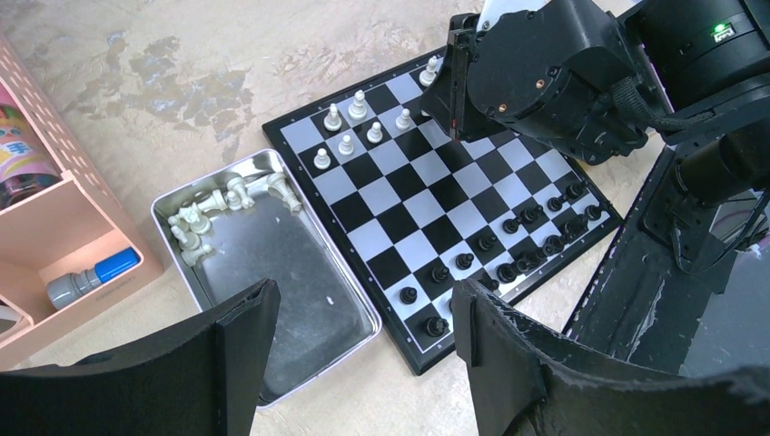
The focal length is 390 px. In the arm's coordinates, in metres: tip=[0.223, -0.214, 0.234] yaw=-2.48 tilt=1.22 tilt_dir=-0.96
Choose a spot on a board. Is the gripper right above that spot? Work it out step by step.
Board: at (423, 193)
Spot straight below the gripper: (347, 341)
Error right in the image: about 0.070 m
Error up in the image: about 0.143 m
Image right, in the arm's axes = (cos(yaw), sin(yaw)) = (cos(-2.48), sin(-2.48)) = (-0.789, -0.614)
Image up, in the arm's axes = (-sin(yaw), cos(yaw)) = (0.614, -0.789)
Move = error right * image right + error up * image up = 0.070 * (-0.789, -0.614) + 0.143 * (0.614, -0.789) = (0.033, -0.156) m
New position = tip + move = (0.223, -0.214) + (0.033, -0.156) = (0.256, -0.370) m
Distance to move = sqrt(0.033^2 + (-0.156)^2) = 0.159 m
Lined up (within 0.02 m)? 0.159 >= 0.02, so no
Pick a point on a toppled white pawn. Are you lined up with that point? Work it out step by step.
Toppled white pawn: at (193, 254)
Spot straight below the gripper: (347, 341)
Error right in the image: about -0.138 m
Error up in the image: about 0.069 m
Image right, in the arm's axes = (cos(yaw), sin(yaw)) = (cos(-2.48), sin(-2.48)) = (-0.789, -0.614)
Image up, in the arm's axes = (-sin(yaw), cos(yaw)) = (0.614, -0.789)
Move = error right * image right + error up * image up = -0.138 * (-0.789, -0.614) + 0.069 * (0.614, -0.789) = (0.151, 0.030) m
New position = tip + move = (0.223, -0.214) + (0.151, 0.030) = (0.374, -0.184) m
Distance to move = sqrt(0.151^2 + 0.030^2) = 0.154 m
Lined up (within 0.02 m)? 0.154 >= 0.02, so no
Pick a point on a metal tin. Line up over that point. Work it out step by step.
Metal tin: at (271, 244)
Spot straight below the gripper: (347, 341)
Error right in the image: about -0.075 m
Error up in the image: about 0.086 m
Image right, in the arm's axes = (cos(yaw), sin(yaw)) = (cos(-2.48), sin(-2.48)) = (-0.789, -0.614)
Image up, in the arm's axes = (-sin(yaw), cos(yaw)) = (0.614, -0.789)
Move = error right * image right + error up * image up = -0.075 * (-0.789, -0.614) + 0.086 * (0.614, -0.789) = (0.112, -0.022) m
New position = tip + move = (0.223, -0.214) + (0.112, -0.022) = (0.335, -0.236) m
Distance to move = sqrt(0.112^2 + (-0.022)^2) = 0.114 m
Lined up to begin with (within 0.02 m)? 0.114 >= 0.02, so no
